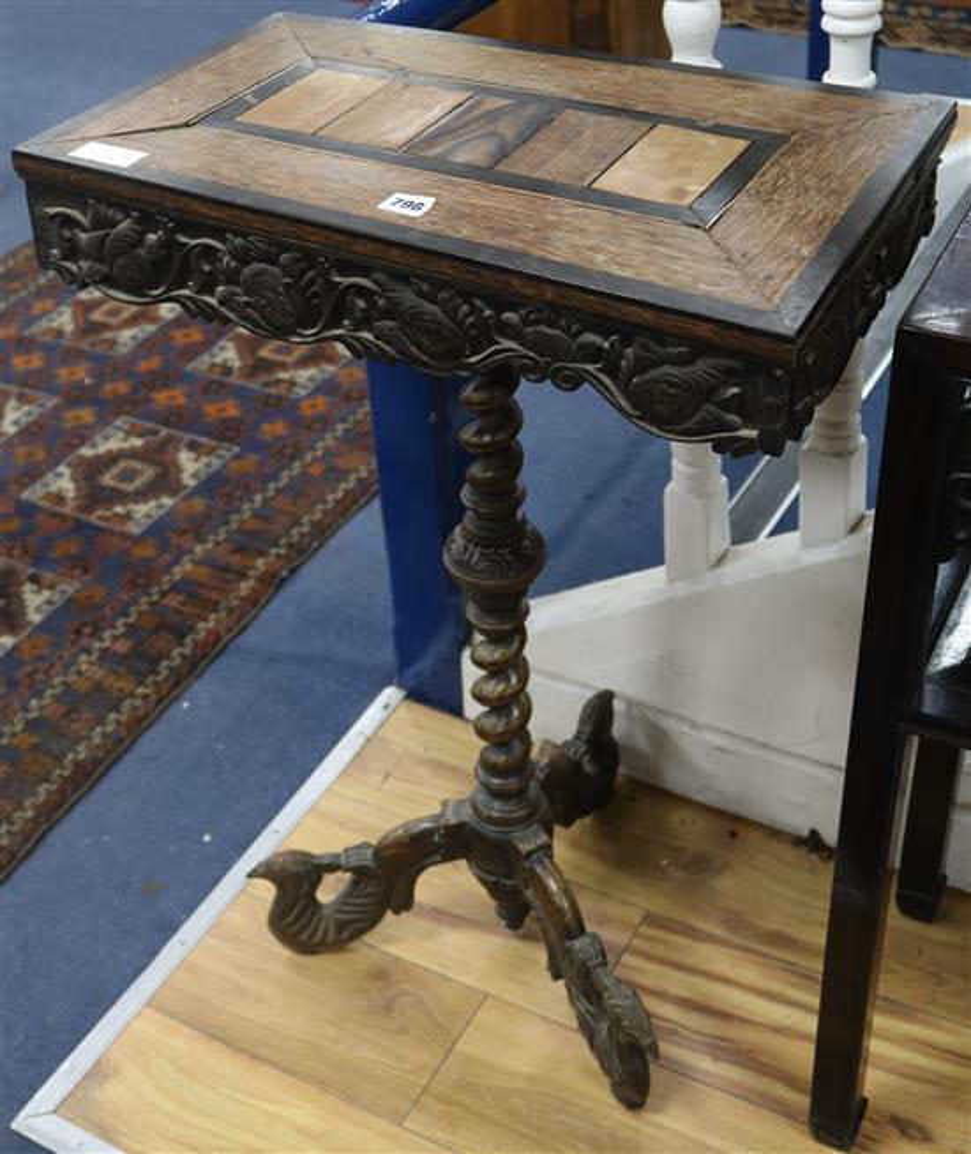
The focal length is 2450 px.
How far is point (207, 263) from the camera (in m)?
1.597
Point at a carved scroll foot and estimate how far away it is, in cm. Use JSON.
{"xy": [592, 985], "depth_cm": 189.4}
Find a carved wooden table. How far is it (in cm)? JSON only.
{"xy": [500, 290], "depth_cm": 146.4}
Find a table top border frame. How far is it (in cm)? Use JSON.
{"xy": [662, 295], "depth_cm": 142.0}
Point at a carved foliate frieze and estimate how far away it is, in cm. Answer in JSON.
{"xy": [475, 322], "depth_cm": 149.5}
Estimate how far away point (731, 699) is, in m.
2.124
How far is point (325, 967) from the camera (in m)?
2.049
